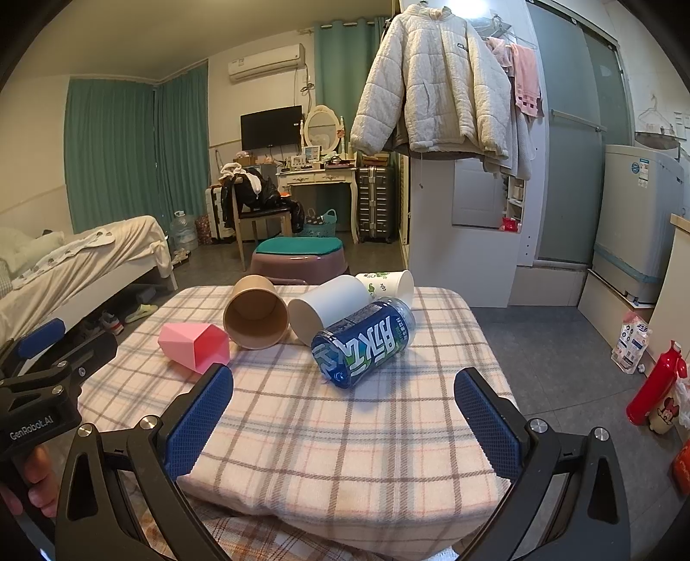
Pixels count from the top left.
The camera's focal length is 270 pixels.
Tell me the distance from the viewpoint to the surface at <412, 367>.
around 11.8 inches
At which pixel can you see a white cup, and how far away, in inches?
<329, 307>, 12.9 inches
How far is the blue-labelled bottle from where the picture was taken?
around 10.2 inches
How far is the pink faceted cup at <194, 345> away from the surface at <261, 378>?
around 3.5 inches
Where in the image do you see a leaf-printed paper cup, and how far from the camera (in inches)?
<390, 283>, 14.8 inches
